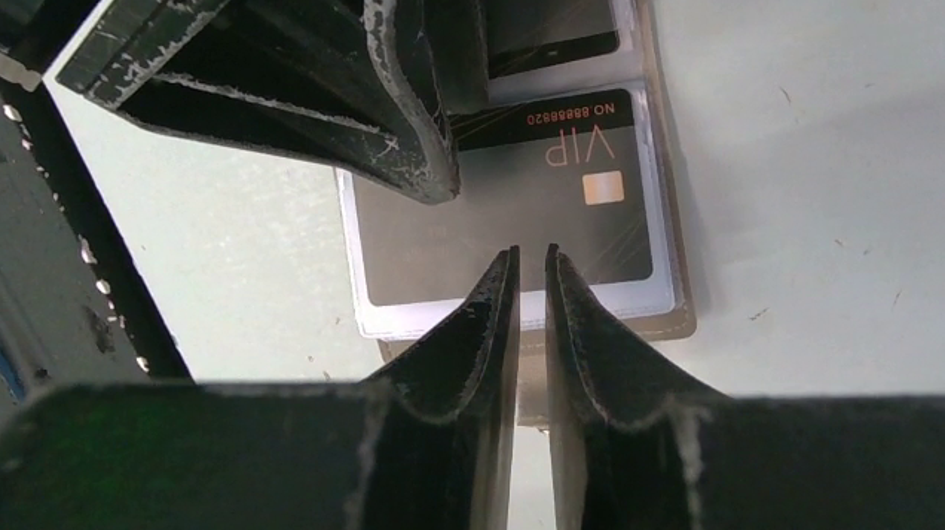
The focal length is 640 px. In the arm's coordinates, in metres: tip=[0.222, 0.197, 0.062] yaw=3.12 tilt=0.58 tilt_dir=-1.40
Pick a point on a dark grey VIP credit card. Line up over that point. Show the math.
Dark grey VIP credit card: at (526, 220)
Where the gripper would land: (549, 204)
Gap right in the picture ≈ -0.007 m
Gap up in the picture ≈ -0.006 m
Picture right, in the arm's axes = (cos(yaw), sin(yaw)) = (cos(3.12), sin(3.12)) = (-1.000, 0.022)
Picture up, in the arm's axes = (-sin(yaw), cos(yaw)) = (-0.022, -1.000)
Move = gap right × picture right + gap up × picture up = -0.007 × (-1.000, 0.022) + (-0.006) × (-0.022, -1.000) = (0.007, 0.006) m
Goal = tip + move = (0.222, 0.197) + (0.007, 0.006) = (0.229, 0.203) m
Length of the move = √(0.007² + 0.006²) = 0.009 m
Lined up to begin with (within 0.02 m)? 0.009 < 0.02, so yes
